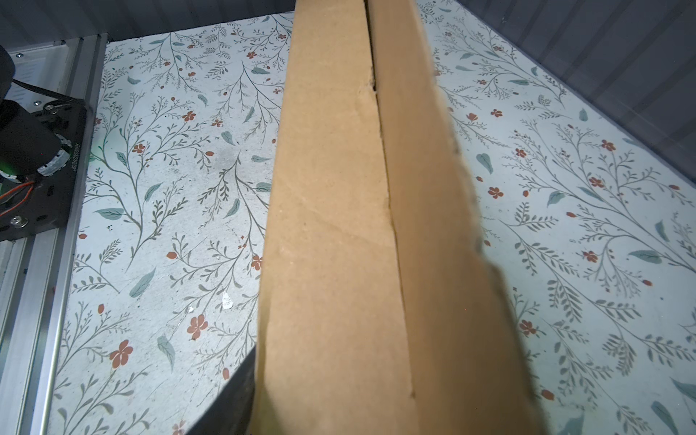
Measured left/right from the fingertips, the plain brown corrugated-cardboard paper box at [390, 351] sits 0.7 inches to the right.
